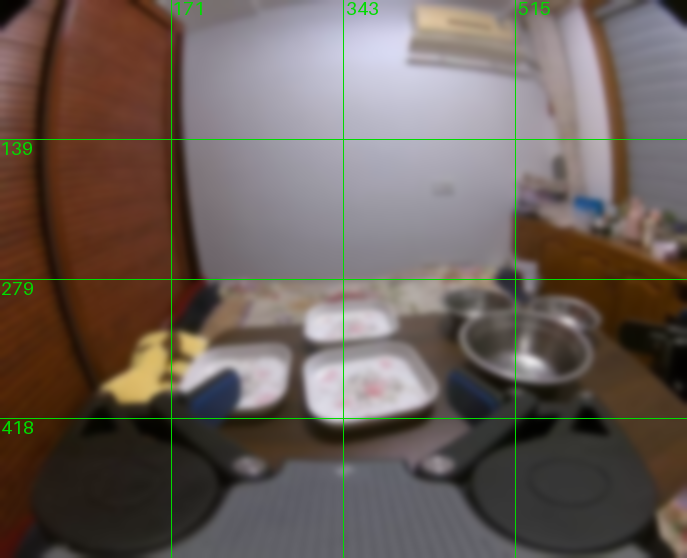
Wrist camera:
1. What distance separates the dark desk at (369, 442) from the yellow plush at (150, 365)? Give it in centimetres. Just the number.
47.5
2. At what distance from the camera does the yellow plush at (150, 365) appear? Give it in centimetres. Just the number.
53.6
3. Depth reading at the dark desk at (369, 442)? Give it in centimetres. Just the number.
29.9
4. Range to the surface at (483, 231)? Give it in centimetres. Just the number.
223.2
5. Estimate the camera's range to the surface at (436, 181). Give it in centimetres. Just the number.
212.0
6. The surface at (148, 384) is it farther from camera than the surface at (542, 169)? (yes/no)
No
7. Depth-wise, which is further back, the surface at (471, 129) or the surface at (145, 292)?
surface at (471, 129)
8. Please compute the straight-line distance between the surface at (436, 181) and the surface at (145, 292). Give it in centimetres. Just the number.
195.2
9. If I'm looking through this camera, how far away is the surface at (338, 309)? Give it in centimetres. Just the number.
59.3
